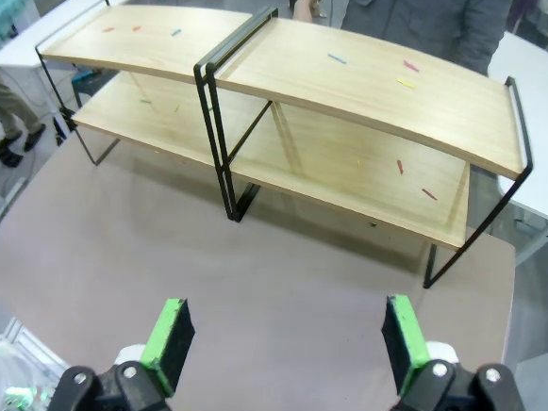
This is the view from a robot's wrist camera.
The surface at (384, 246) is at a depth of 64.3 centimeters.
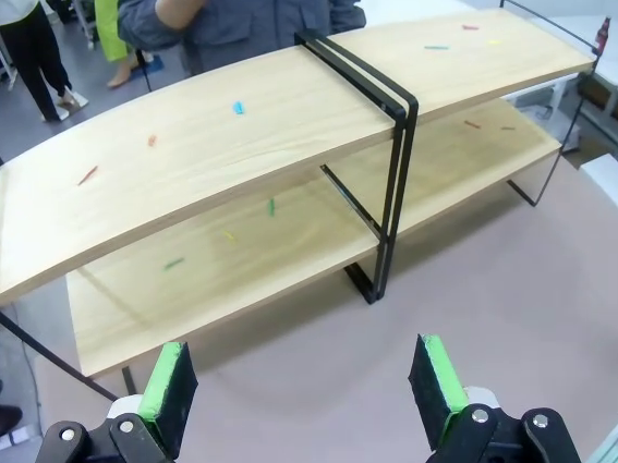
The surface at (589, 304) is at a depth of 57.6 centimeters.
